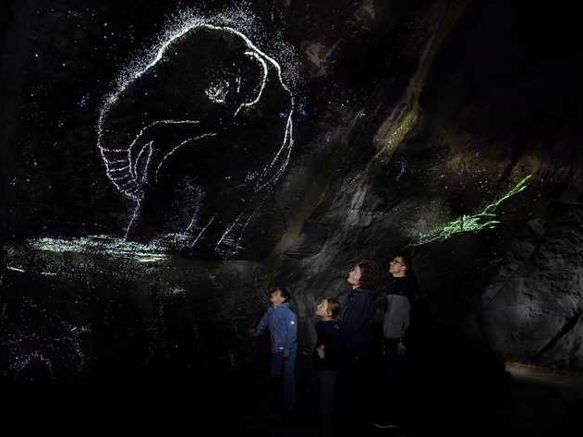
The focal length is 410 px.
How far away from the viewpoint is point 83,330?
428cm

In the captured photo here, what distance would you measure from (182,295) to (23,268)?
1.66 metres

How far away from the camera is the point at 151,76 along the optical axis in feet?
11.7

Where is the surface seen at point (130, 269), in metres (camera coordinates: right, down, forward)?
(-1.84, 0.58, 4.79)

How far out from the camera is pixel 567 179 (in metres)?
6.64

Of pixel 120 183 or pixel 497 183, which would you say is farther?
pixel 497 183

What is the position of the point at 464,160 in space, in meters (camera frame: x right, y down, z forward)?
(2.37, -0.80, 5.65)

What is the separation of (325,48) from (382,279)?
4067 mm

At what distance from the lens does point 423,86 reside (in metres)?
4.61

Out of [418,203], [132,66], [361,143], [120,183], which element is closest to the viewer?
[132,66]

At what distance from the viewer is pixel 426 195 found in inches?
233

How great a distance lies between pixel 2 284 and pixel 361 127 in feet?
13.3

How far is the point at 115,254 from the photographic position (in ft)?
15.4

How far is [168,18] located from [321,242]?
337cm

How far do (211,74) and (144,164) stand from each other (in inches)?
43.4

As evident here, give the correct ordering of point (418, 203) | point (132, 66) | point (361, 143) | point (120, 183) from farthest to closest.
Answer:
point (418, 203)
point (361, 143)
point (120, 183)
point (132, 66)

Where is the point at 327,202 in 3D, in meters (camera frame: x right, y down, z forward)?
(0.47, -0.20, 5.34)

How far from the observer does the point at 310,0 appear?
3593 millimetres

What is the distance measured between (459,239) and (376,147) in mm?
2985

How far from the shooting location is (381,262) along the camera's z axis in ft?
21.5

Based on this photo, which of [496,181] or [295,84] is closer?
[295,84]

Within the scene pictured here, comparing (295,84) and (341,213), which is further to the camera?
(341,213)

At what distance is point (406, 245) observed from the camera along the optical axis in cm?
655
